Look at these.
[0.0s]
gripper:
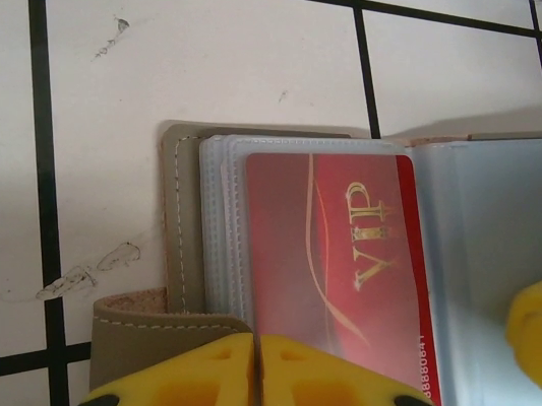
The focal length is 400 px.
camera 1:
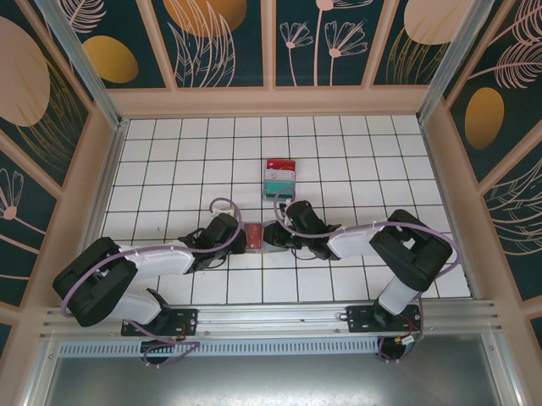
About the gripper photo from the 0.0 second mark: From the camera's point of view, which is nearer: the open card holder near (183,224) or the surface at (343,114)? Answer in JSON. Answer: {"result": "open card holder near (183,224)"}
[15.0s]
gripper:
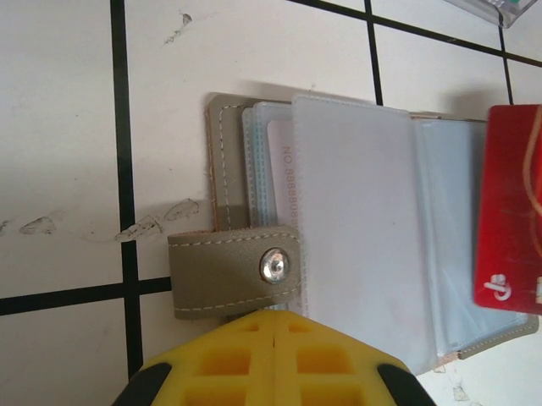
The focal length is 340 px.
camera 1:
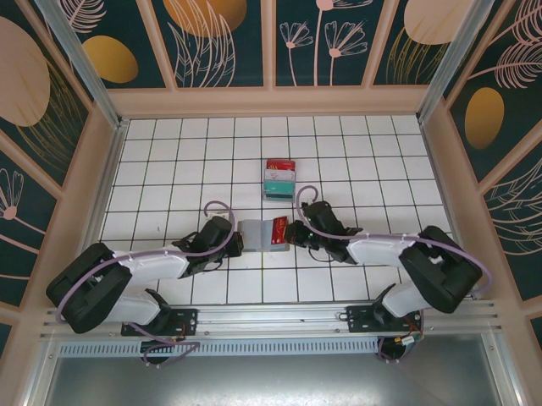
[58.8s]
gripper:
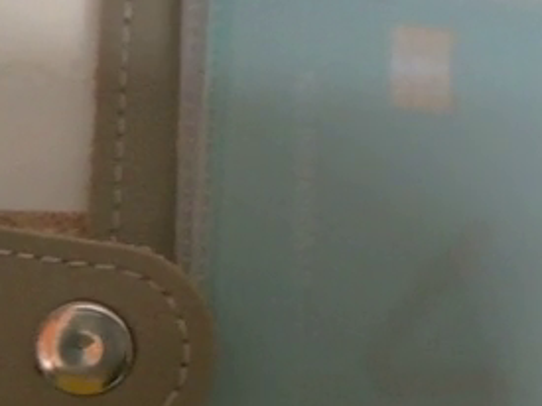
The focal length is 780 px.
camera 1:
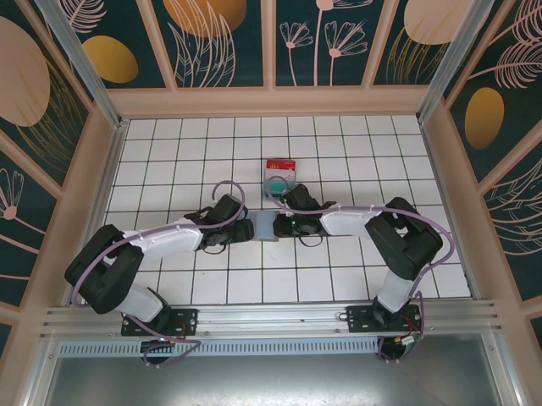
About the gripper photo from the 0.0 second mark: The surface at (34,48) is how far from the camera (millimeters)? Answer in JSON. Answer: {"result_mm": 95}
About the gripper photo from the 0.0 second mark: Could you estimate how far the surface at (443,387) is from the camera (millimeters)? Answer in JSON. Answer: {"result_mm": 121}
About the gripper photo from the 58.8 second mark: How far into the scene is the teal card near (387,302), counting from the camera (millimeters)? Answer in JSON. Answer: {"result_mm": 101}
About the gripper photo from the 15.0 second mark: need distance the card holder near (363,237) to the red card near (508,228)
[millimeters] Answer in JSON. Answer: {"result_mm": 67}
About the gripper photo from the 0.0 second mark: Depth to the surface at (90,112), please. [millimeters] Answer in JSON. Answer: {"result_mm": 98}
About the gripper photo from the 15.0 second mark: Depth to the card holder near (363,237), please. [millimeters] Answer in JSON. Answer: {"result_mm": 114}
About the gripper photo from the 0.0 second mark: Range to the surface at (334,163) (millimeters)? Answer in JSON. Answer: {"result_mm": 113}
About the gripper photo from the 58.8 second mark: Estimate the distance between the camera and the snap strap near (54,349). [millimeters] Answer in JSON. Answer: {"result_mm": 90}
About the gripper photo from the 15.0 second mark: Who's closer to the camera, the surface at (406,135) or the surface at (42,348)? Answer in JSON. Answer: {"result": "surface at (42,348)"}
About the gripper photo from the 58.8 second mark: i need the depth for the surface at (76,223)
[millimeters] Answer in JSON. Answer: {"result_mm": 105}
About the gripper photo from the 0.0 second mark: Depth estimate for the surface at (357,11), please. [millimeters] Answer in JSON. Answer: {"result_mm": 141}
